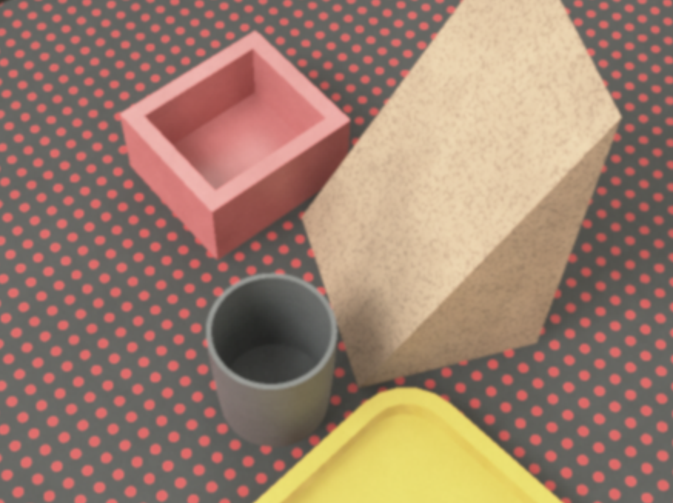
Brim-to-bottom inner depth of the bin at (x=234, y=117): 3.4 cm
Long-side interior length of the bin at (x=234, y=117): 6.6 cm
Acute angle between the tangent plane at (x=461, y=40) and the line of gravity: 27°
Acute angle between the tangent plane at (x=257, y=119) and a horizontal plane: 0°
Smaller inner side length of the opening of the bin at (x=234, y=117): 5.6 cm
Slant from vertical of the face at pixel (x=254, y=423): 2°
